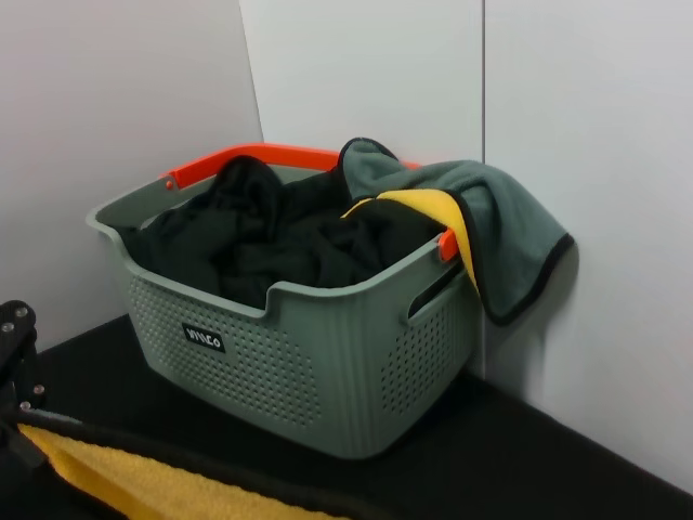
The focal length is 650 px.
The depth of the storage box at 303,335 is 54.8 centimetres.
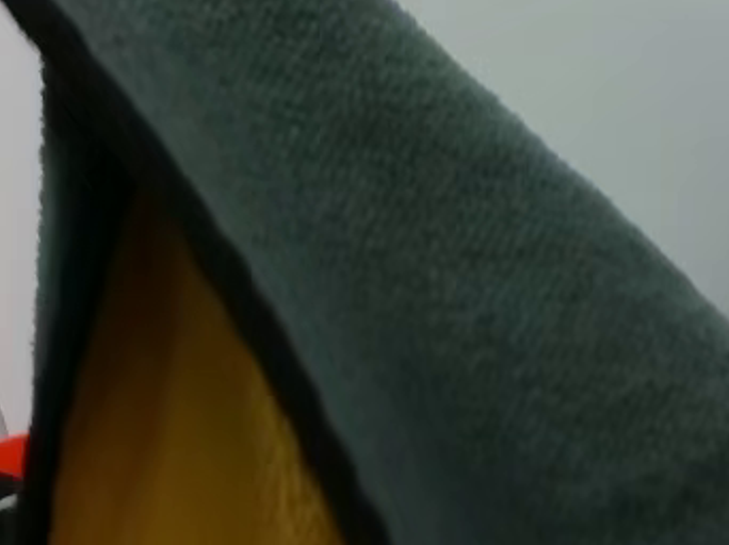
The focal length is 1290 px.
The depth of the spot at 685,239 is 51.4 centimetres.
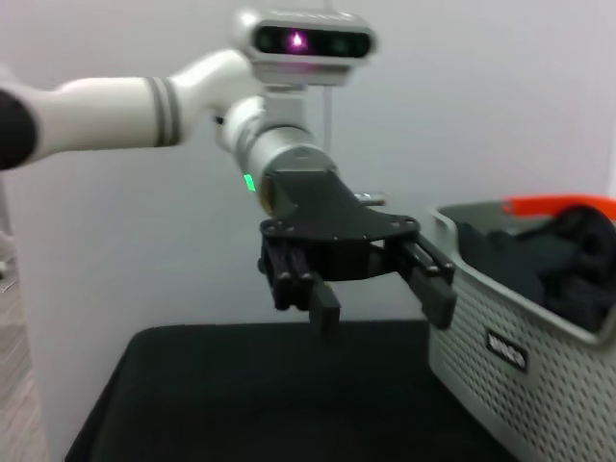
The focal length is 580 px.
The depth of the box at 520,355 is 53.1 centimetres.
